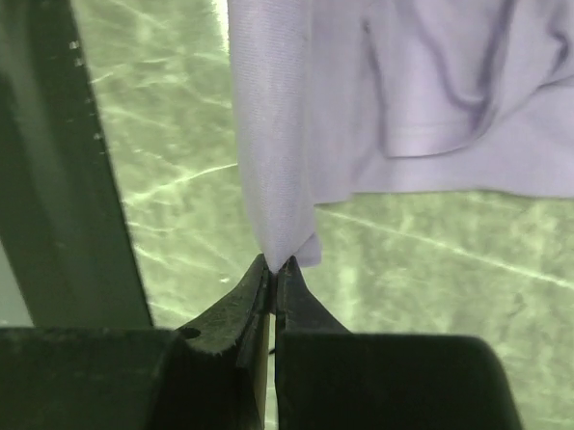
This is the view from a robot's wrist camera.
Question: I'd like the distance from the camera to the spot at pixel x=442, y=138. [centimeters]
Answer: 25.6 cm from the camera.

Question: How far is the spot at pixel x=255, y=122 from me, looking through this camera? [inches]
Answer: Depth: 4.8 in.

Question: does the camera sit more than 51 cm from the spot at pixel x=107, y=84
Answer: No.

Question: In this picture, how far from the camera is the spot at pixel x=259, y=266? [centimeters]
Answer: It's roughly 12.8 cm from the lens.

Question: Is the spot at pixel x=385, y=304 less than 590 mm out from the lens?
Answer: Yes.

